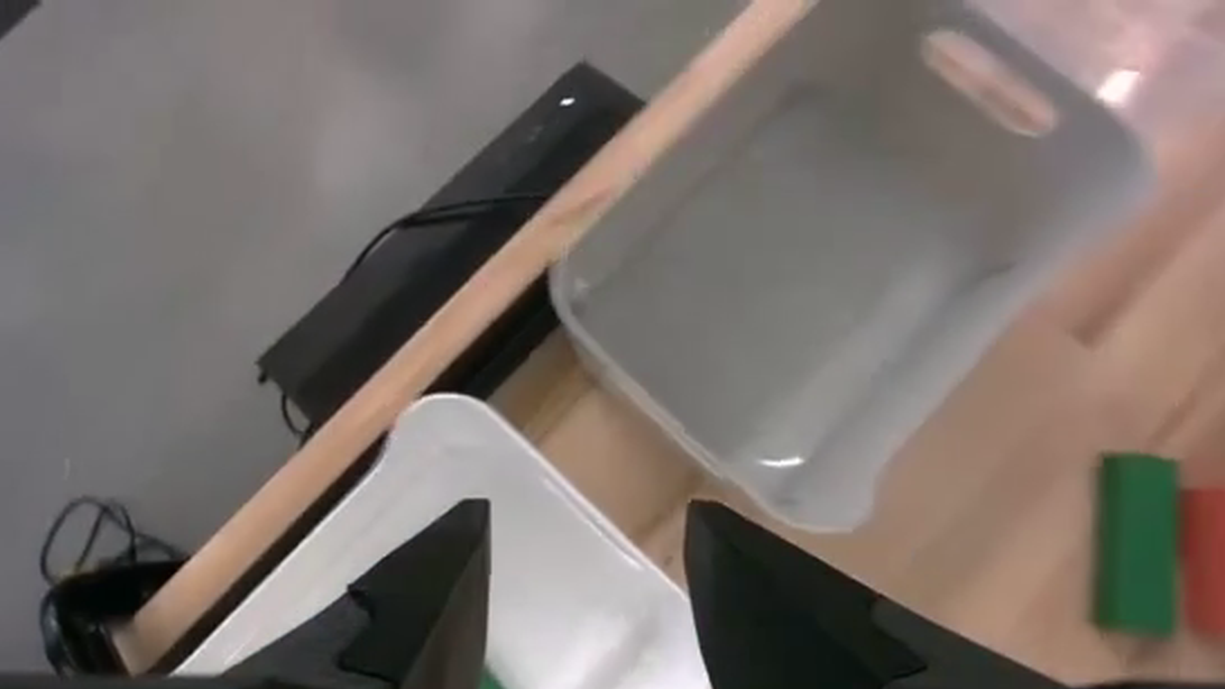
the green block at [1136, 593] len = 7.3 cm
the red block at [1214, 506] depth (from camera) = 29.3 cm
